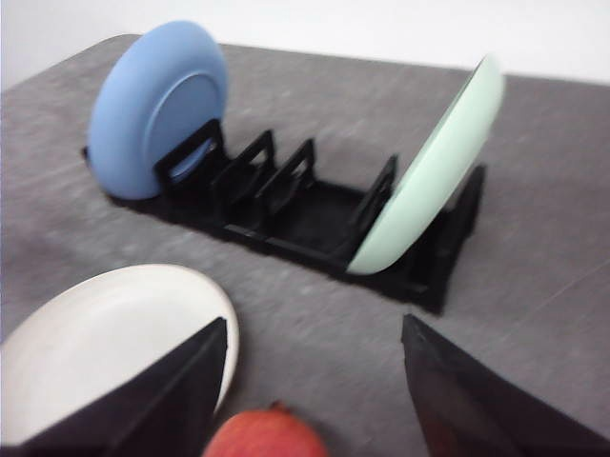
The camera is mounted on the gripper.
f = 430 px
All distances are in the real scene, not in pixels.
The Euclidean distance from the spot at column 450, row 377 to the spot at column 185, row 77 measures 389 mm.
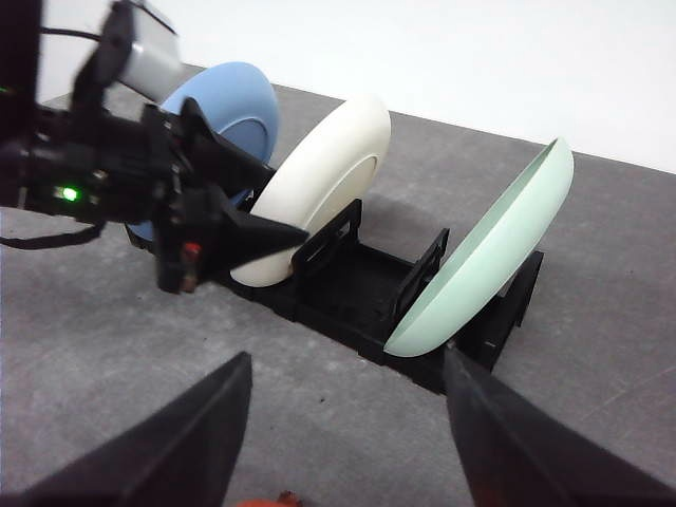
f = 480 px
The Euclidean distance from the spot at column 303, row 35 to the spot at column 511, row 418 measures 835 mm.
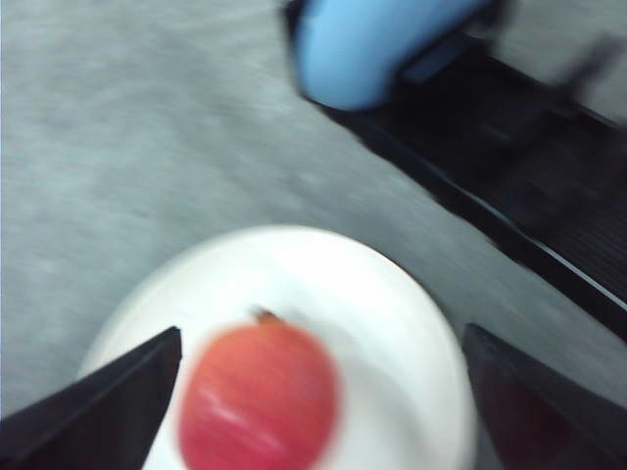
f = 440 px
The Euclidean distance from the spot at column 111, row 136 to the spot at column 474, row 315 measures 311 mm.
